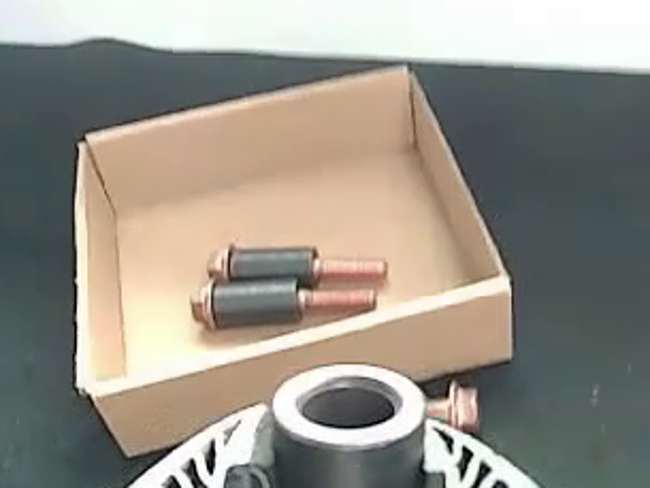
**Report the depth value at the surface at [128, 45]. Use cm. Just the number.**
57.0

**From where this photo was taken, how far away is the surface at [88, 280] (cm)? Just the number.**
37.9

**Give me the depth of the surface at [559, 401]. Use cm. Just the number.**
35.8

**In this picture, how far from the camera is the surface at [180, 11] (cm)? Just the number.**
53.5

